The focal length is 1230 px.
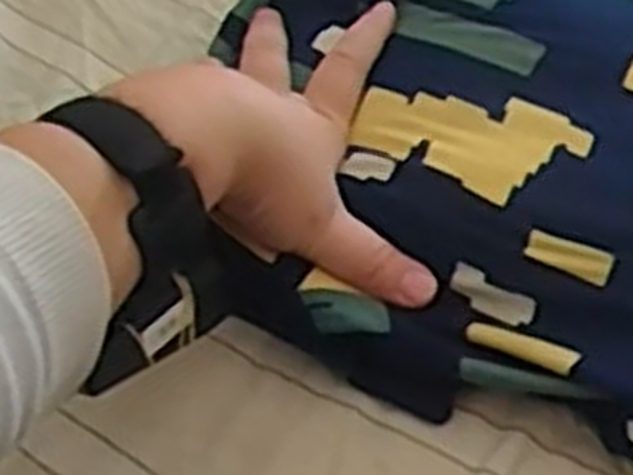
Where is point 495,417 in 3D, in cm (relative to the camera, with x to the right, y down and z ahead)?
(7.0, 7.0, 48.5)

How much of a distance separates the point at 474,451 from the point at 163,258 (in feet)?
0.47

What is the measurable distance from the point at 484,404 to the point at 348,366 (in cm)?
5.6

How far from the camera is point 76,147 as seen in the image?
418mm

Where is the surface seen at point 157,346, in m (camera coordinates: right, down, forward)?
(-0.060, 0.041, 0.465)

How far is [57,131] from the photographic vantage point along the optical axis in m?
0.43

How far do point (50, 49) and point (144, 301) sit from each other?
0.28 meters

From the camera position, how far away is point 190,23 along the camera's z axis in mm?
676

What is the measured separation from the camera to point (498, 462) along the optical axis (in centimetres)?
47.2

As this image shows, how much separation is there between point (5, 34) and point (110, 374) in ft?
0.94

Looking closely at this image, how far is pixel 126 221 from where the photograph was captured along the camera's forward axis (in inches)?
16.19

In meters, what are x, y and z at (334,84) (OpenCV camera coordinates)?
(0.008, -0.070, 0.555)

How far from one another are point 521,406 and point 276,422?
0.317 feet

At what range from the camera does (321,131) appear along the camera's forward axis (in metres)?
0.50

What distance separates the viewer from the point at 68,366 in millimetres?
412

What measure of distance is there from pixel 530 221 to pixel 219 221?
0.400ft

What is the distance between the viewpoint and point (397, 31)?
571 millimetres

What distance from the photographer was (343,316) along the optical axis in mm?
484
